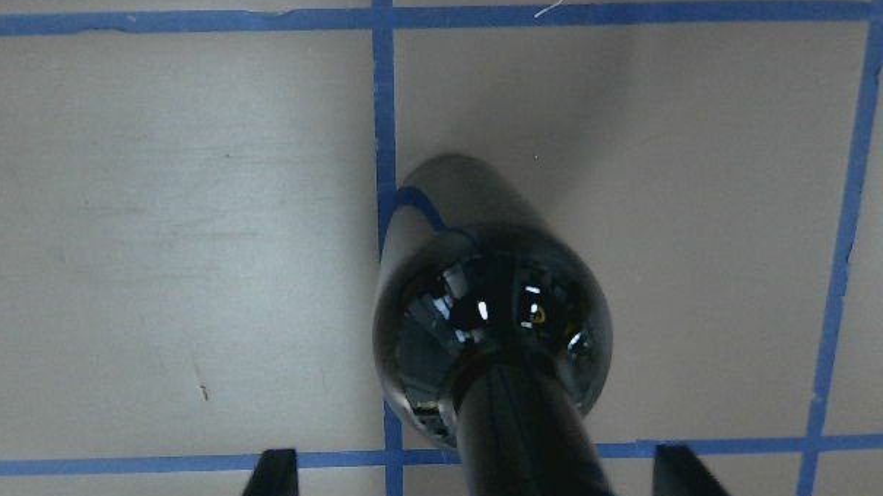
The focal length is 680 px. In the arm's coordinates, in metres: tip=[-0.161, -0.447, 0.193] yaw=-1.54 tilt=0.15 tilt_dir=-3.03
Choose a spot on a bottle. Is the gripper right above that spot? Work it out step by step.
Bottle: at (492, 321)
Spot straight below the gripper: (467, 435)
Gap right in the image ≈ 0.007 m
Gap up in the image ≈ 0.027 m
Image right, in the arm's axes = (cos(yaw), sin(yaw)) = (cos(-1.54), sin(-1.54)) = (0.031, -1.000)
Image up, in the arm's axes = (-sin(yaw), cos(yaw)) = (1.000, 0.031)
Move = gap right * image right + gap up * image up = 0.007 * (0.031, -1.000) + 0.027 * (1.000, 0.031) = (0.027, -0.006) m
Goal = tip + move = (-0.161, -0.447) + (0.027, -0.006) = (-0.134, -0.453) m
Length of the move = sqrt(0.027^2 + (-0.006)^2) = 0.028 m
Lined up (within 0.02 m)? 0.028 >= 0.02, so no
